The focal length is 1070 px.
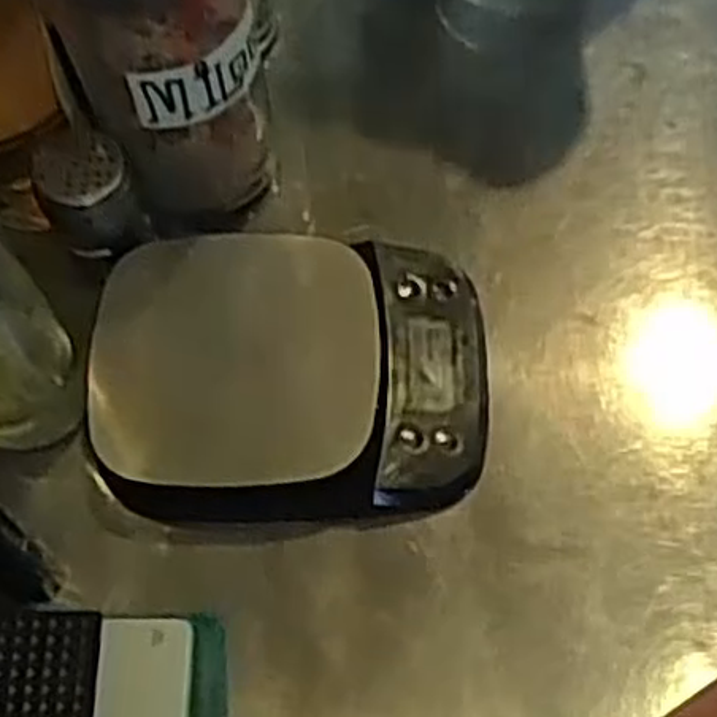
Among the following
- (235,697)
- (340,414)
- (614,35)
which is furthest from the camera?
(614,35)

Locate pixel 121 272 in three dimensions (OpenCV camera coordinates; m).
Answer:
(-0.123, -0.042, 0.584)

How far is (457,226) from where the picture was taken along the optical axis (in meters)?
0.625

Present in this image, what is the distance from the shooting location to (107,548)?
548 millimetres

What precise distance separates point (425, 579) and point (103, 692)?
165 millimetres

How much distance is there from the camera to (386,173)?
2.160 feet

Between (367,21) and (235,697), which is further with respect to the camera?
(367,21)

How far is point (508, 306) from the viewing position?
602mm

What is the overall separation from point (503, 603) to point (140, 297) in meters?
0.248

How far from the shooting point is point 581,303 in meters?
0.601

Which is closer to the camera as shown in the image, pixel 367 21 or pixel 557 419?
pixel 557 419

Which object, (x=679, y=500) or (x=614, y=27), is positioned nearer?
(x=679, y=500)

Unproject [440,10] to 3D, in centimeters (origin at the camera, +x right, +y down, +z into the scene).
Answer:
(5.2, -21.1, 70.7)

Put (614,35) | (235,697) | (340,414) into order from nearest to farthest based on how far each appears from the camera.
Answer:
1. (235,697)
2. (340,414)
3. (614,35)

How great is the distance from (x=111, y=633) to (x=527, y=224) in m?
0.319

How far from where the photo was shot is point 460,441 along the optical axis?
0.559m

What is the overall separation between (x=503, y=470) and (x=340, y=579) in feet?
0.337

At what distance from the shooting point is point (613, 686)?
501mm

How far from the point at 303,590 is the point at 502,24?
1.241 feet

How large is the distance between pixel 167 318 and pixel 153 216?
2.89 inches

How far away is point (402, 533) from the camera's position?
1.797ft

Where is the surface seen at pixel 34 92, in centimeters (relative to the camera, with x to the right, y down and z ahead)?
(-16.3, -13.0, 58.3)

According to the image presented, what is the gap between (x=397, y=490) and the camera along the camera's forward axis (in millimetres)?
551
